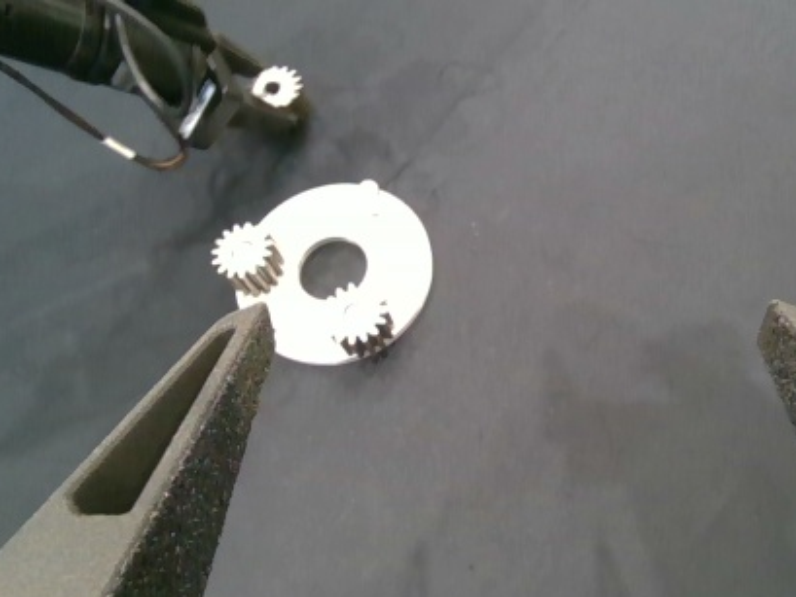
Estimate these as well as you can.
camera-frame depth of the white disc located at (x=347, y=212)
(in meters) 0.449 meters.
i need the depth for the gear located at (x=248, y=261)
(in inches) 16.6 inches.
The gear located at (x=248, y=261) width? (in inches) 1.8 inches.
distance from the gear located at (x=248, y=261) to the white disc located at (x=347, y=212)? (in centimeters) 7.8 centimeters.
